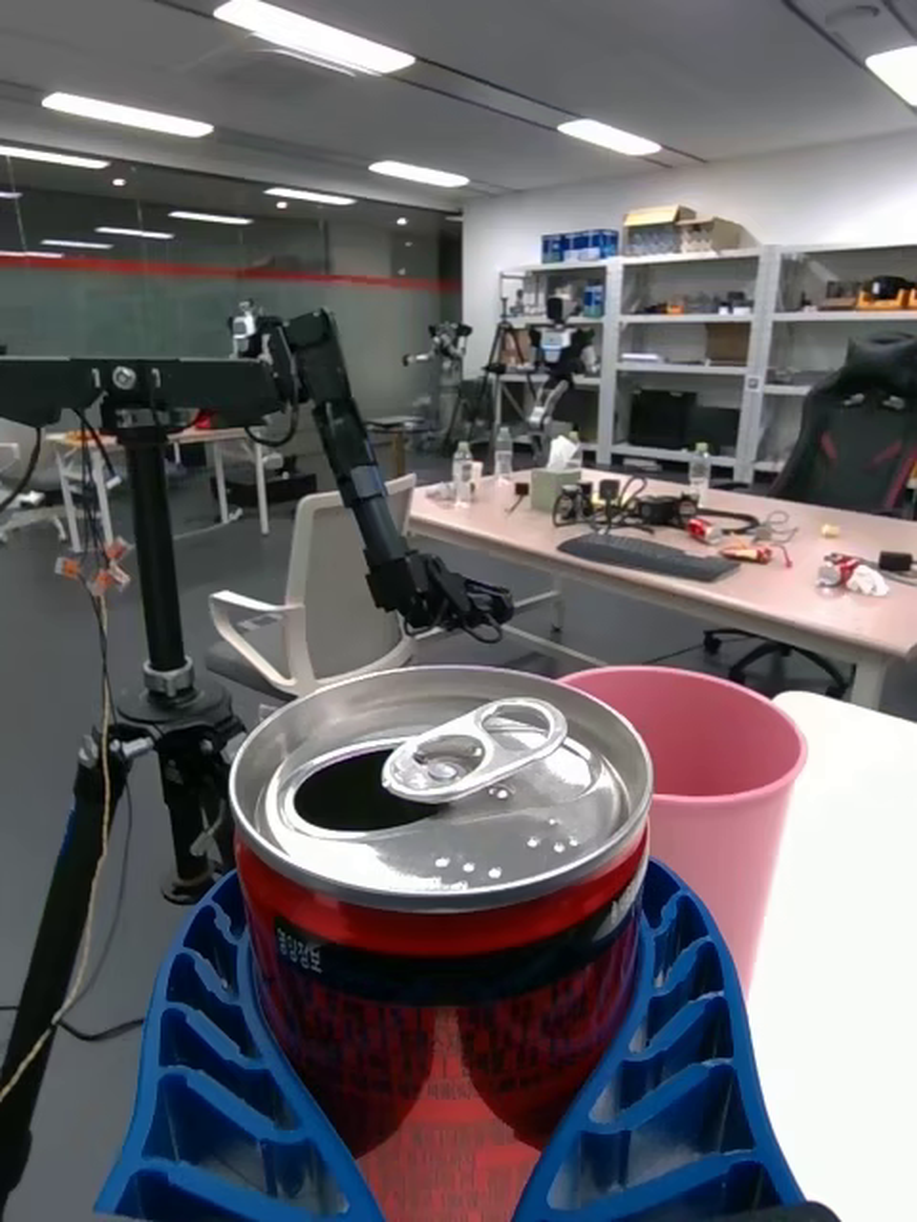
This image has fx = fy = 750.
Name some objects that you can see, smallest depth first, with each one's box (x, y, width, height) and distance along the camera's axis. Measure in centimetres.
- pink plastic cup: [562, 666, 244, 329], 50.4 cm
- black tripod: [0, 407, 243, 809], 67.2 cm
- black computer keyboard: [558, 533, 181, 49], 190.5 cm
- white office chair: [208, 475, 207, 224], 195.6 cm
- tissue box: [529, 468, 54, 46], 238.8 cm
- clear plastic bottle: [688, 443, 23, 61], 240.9 cm
- clear plastic bottle: [567, 430, 16, 42], 248.6 cm
- clear plastic bottle: [453, 441, 21, 65], 250.4 cm
- black gaming chair: [703, 334, 214, 365], 286.3 cm
- clear plastic bottle: [495, 426, 19, 55], 294.5 cm
- cardboard box: [676, 216, 75, 38], 649.4 cm
- cardboard box: [707, 323, 44, 42], 680.2 cm
- cardboard box: [625, 204, 70, 52], 691.2 cm
- cardboard box: [499, 325, 34, 44], 699.8 cm
- blue box: [583, 284, 23, 35], 728.5 cm
- blue box: [543, 235, 24, 28], 746.2 cm

